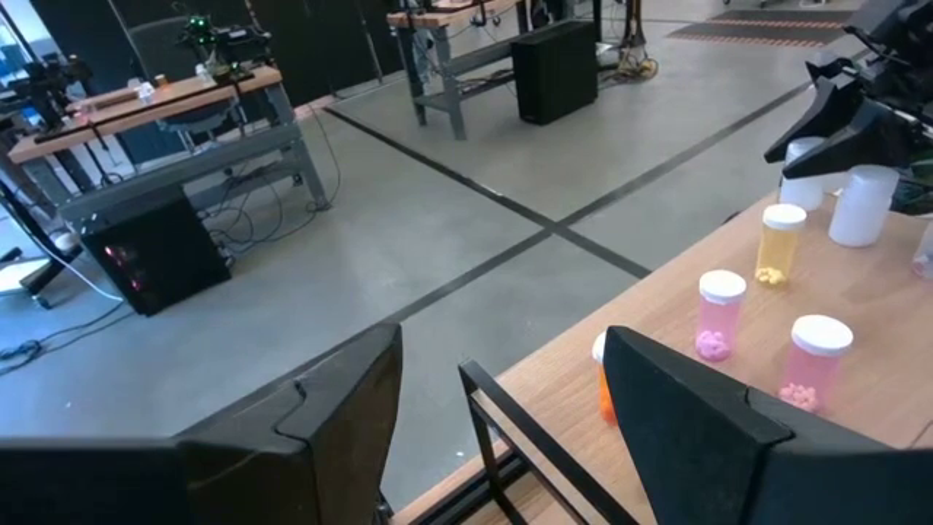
Scanning the image from right to left, would you reach the white cap at [821, 334] before or after the gripper?
Options: after | before
before
To tow the yellow bottle at [785, 216] closer to the centre of the photo, which side of it should the rope be tied to, left or right?
Options: right | left
left
Would nudging the camera rightward bring the yellow bottle at [785, 216] closer to the middle of the view?
Options: no | yes
yes
Right or left: which direction should I push the pink medicine bottle at [720, 283] to close its gap with the photo's centre line?
Options: left | right
left
